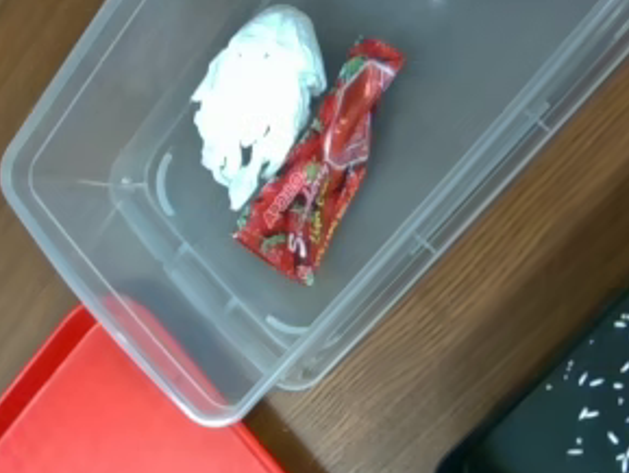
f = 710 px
Operator: What is the distance between the camera and pixel (x=92, y=336) (centimetres)? Number only.
Robot: 45.8
Operator: Checking: how far is pixel (x=88, y=397) from my camera right now (centimetres)? Number only.
Robot: 45.9
Operator: Find the depth of pixel (x=525, y=186). Answer in centimetres. Number only.
Robot: 36.4
